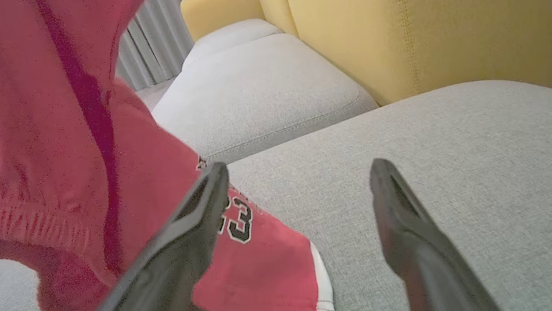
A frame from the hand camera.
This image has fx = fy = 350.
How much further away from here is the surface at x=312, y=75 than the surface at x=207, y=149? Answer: 14.2 cm
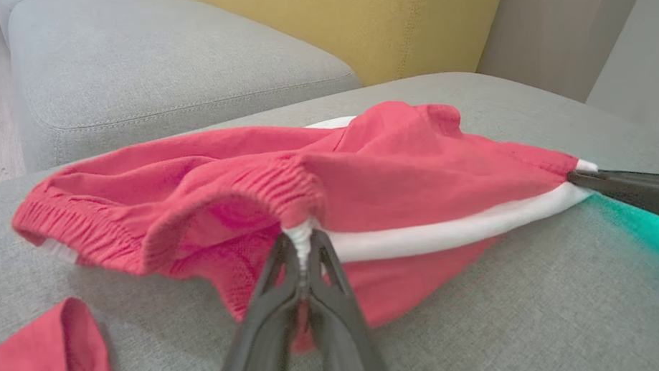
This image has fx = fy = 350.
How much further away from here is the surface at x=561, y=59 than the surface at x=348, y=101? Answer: 34.4 cm
